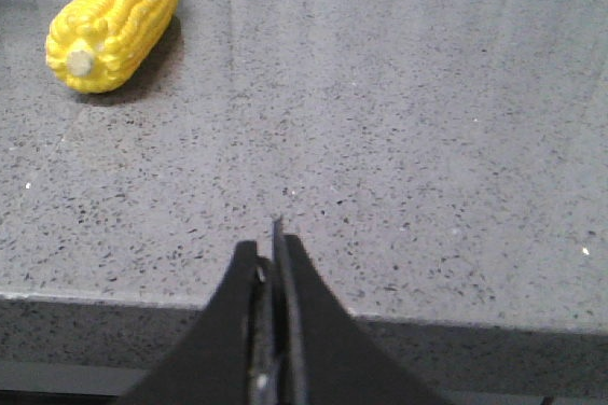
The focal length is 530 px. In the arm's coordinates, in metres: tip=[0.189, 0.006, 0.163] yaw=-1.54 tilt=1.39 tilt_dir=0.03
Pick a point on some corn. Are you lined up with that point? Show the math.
Corn: at (114, 24)
Spot straight below the gripper: below the image
Offset right in the image ≈ -0.077 m
Offset up in the image ≈ 0.182 m
Image right, in the arm's axes = (cos(yaw), sin(yaw)) = (cos(-1.54), sin(-1.54)) = (0.031, -1.000)
Image up, in the arm's axes = (-sin(yaw), cos(yaw)) = (1.000, 0.031)
Move = offset right × image right + offset up × image up = -0.077 × (0.031, -1.000) + 0.182 × (1.000, 0.031) = (0.180, 0.083) m
New position = tip + move = (0.189, 0.006) + (0.180, 0.083) = (0.369, 0.089) m
Length of the move = √(0.180² + 0.083²) = 0.198 m
Lined up (within 0.02 m)? 0.198 ≥ 0.02, so no
